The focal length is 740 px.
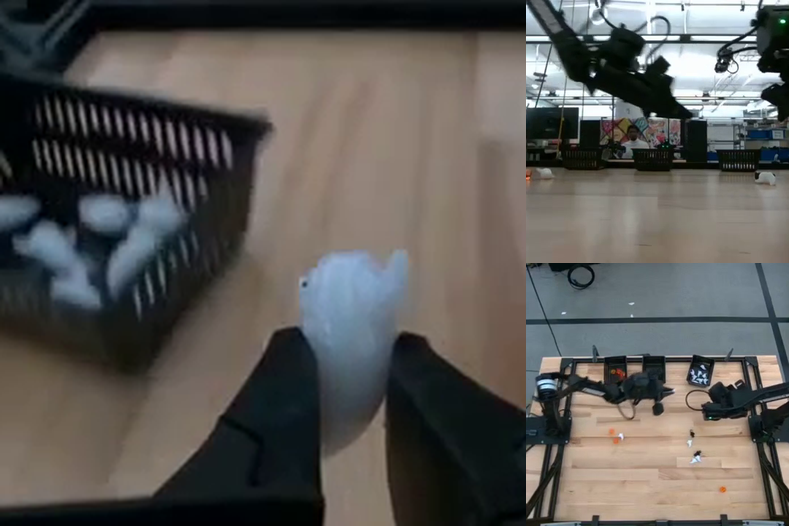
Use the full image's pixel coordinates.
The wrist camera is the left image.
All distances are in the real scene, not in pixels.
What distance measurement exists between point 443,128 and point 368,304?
0.28 m

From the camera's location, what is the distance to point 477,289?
281 millimetres

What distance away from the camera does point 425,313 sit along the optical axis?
276 mm

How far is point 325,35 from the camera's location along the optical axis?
1.493 feet

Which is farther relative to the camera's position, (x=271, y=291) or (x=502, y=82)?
(x=502, y=82)

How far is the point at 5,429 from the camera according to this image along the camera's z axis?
263 mm

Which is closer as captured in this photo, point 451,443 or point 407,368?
point 451,443

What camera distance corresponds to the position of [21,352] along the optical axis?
0.29m

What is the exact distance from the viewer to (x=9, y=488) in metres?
0.24

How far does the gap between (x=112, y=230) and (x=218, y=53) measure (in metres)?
0.18

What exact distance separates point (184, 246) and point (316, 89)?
0.18m

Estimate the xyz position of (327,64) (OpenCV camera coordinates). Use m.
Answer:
(0.038, -0.117, 0.427)

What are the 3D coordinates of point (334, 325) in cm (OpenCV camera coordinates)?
(1.0, 0.9, 10.2)

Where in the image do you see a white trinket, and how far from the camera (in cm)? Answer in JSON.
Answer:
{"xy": [352, 313], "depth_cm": 10.3}

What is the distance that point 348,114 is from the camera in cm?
38.5

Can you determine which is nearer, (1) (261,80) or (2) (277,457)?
(2) (277,457)

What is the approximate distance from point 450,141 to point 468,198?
0.147 feet

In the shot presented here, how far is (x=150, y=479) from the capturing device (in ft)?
0.79
